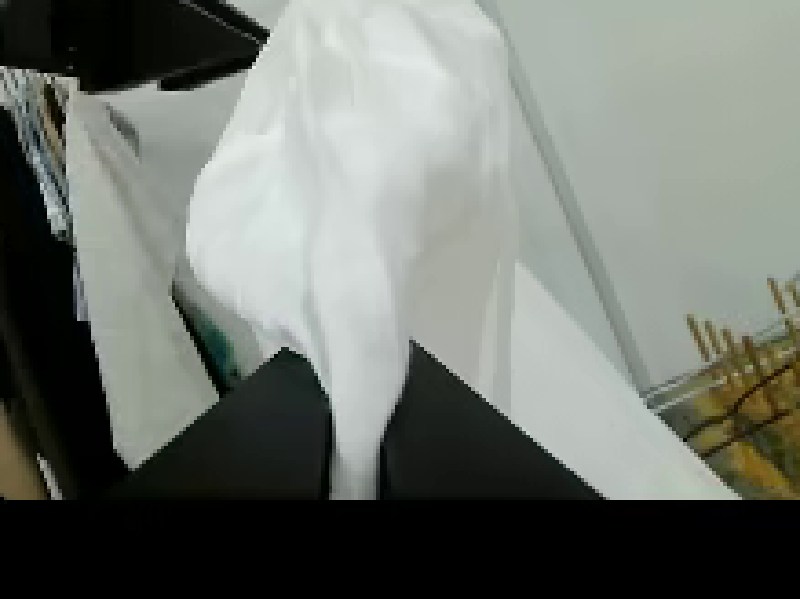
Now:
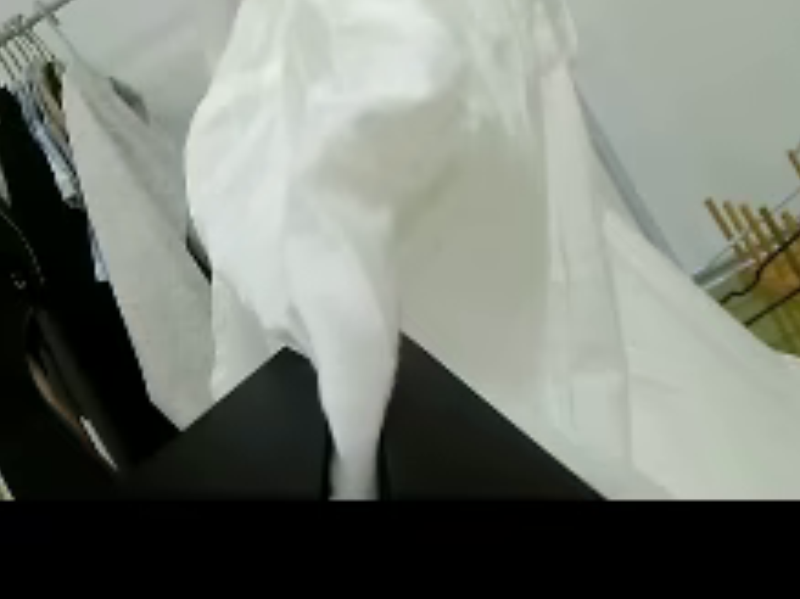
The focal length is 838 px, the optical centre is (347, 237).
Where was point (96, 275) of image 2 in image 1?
[76, 315]
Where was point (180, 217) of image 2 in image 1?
[169, 265]
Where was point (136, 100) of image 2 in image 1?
[130, 131]
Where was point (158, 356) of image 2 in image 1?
[129, 405]
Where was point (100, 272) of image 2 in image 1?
[80, 310]
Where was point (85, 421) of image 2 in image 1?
[42, 460]
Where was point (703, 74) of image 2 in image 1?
[699, 196]
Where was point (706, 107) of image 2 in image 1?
[698, 228]
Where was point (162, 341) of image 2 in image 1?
[135, 390]
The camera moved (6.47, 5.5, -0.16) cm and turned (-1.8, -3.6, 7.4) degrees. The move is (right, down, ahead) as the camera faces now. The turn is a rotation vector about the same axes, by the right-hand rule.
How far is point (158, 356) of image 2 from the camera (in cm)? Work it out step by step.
In image 1: (129, 405)
Lens distortion: small
Corrected for the turn = (129, 405) rotated by (1.8, 3.6, -7.4) degrees = (207, 399)
Disparity in x = 207 - 158 = 49 px
Pixels from centre = 207 - 347 = -140 px
Depth = (focal length × move right - pixels from centre × move ahead) / disparity = (838 × 6.47 - (-140) × (-0.16)) / 49 = (5421.86 - 22.4) / 49 = 5399.46 / 49 = 110.2 cm
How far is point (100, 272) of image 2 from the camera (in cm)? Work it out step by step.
In image 1: (80, 310)
Lens distortion: small
Corrected for the turn = (80, 310) rotated by (1.8, 3.6, -7.4) degrees = (147, 312)
Disparity in x = 147 - 100 = 47 px
Pixels from centre = 147 - 347 = -200 px
Depth = (focal length × move right - pixels from centre × move ahead) / disparity = (838 × 6.47 - (-200) × (-0.16)) / 47 = (5421.86 - 32) / 47 = 5389.86 / 47 = 114.7 cm
